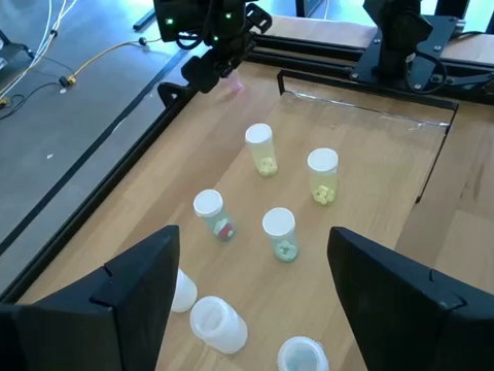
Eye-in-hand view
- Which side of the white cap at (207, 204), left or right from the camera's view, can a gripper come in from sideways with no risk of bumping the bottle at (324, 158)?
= left
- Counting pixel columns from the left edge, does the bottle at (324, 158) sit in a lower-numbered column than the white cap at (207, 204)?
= no
